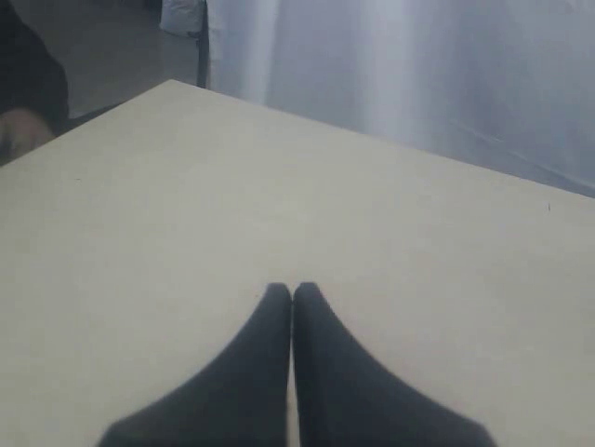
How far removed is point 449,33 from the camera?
70.2 centimetres

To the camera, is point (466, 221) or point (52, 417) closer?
point (52, 417)

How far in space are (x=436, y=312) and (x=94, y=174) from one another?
1.130 ft

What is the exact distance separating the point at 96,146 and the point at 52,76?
5.91 inches

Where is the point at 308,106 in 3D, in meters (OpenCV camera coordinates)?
(0.022, -0.176, 0.836)

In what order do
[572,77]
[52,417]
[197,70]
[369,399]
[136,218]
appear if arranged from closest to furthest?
1. [369,399]
2. [52,417]
3. [136,218]
4. [572,77]
5. [197,70]

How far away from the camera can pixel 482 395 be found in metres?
0.331

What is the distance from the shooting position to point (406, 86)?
75.7 cm

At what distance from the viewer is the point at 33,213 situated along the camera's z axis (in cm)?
38.8

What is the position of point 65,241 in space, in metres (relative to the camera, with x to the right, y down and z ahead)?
(-0.184, 0.031, 0.369)

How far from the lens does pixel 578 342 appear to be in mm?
398

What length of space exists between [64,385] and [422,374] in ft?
0.779

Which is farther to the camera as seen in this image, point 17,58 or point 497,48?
point 497,48

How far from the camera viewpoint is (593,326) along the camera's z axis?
1.378ft

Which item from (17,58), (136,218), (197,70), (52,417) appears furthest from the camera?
(197,70)

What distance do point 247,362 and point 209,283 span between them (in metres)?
0.297

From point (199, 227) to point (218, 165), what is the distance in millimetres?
116

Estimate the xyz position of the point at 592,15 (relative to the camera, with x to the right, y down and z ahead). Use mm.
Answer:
(403, -254, 626)

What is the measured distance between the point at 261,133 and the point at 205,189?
0.528ft

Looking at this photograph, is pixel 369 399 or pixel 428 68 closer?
pixel 369 399

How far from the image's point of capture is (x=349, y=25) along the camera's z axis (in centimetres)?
74.9

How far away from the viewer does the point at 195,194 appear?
0.461 meters

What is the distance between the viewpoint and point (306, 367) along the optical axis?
78 millimetres
